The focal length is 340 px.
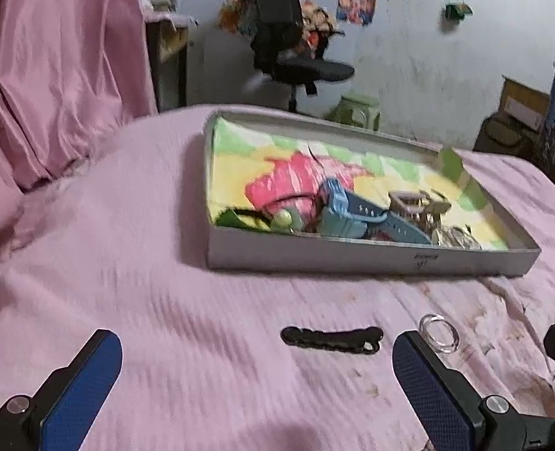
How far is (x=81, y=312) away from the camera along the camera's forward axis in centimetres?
16.8

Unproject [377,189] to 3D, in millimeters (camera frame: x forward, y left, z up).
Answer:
(372, -114, 41)

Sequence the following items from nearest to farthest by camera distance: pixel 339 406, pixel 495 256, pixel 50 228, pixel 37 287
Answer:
pixel 339 406 → pixel 37 287 → pixel 50 228 → pixel 495 256

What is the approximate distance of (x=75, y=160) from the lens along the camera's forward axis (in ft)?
1.822

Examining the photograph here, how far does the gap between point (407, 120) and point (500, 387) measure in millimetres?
2457

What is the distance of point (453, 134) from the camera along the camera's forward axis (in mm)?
2412

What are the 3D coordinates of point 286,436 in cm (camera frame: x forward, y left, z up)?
(12.3, -0.5, -8.9)

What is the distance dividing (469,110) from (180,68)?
7.173ft

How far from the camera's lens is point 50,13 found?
56.5cm

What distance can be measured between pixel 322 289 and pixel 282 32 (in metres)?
1.581

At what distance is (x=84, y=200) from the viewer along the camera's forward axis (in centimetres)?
26.0

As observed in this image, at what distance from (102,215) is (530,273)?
17.37 inches

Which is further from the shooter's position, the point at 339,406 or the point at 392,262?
the point at 392,262

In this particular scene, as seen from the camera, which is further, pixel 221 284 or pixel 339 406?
pixel 221 284

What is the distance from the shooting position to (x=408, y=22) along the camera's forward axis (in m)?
1.885

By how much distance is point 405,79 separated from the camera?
2.126 metres

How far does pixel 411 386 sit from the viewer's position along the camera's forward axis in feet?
0.305

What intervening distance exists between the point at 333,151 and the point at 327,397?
0.343 metres

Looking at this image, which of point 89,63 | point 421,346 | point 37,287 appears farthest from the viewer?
point 89,63

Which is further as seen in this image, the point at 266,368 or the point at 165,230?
the point at 165,230

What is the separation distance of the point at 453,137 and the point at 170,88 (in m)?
2.164

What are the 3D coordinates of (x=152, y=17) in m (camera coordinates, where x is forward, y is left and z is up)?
(0.739, 0.326, 0.565)

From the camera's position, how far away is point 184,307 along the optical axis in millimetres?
186
